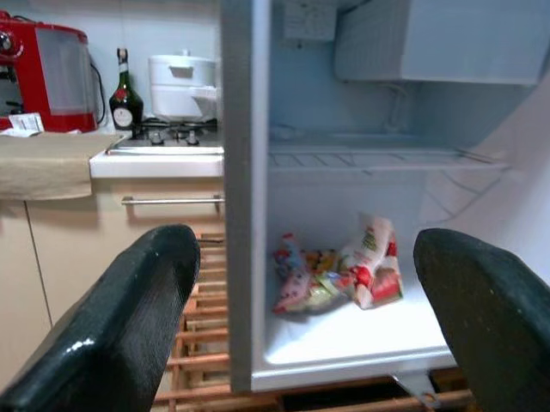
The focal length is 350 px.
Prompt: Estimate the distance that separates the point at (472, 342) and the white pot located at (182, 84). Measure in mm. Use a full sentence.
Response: distance from the point at (472, 342) to the white pot located at (182, 84) is roughly 955 mm

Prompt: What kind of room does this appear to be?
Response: It appears to be a kitchen.

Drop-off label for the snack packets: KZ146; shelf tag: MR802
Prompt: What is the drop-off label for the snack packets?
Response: KZ146

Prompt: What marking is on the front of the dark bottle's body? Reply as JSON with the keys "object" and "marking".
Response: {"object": "dark bottle", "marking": "pale label with a red seal"}

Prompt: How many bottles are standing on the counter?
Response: One

